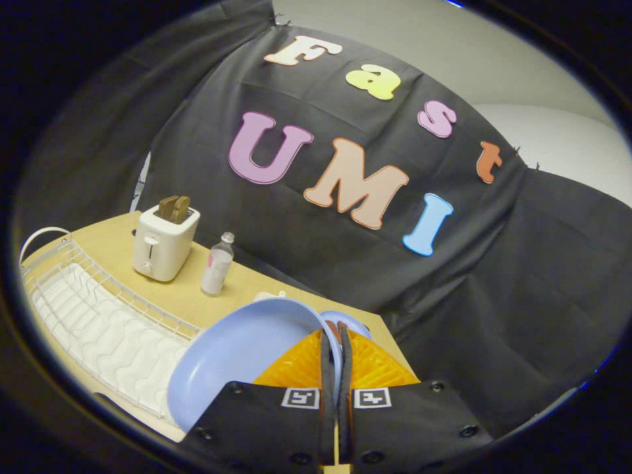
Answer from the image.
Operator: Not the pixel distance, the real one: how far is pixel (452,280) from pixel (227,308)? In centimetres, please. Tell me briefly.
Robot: roughly 101.6 cm
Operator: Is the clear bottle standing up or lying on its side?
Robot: The bottle is standing upright.
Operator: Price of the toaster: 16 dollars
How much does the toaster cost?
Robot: The toaster costs 16 dollars.
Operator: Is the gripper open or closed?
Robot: It is closed.
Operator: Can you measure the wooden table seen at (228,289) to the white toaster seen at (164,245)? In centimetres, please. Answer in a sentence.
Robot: It's about 25.2 cm.
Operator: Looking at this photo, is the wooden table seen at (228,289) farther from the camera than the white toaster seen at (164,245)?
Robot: Yes.
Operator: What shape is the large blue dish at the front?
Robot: The large blue dish is round.
